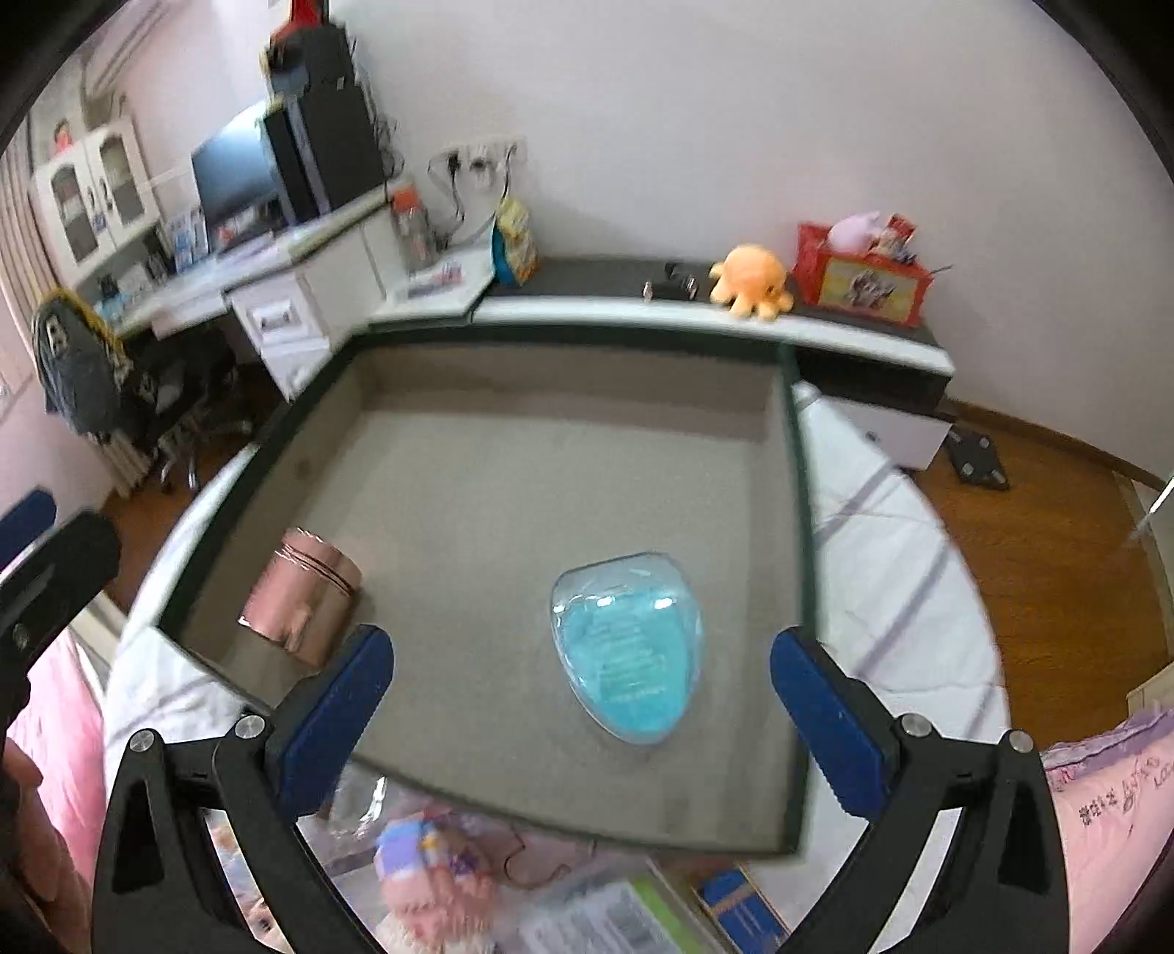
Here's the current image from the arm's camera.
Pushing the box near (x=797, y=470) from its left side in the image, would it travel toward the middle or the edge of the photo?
the edge
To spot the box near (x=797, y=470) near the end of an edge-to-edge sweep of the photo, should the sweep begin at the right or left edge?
left
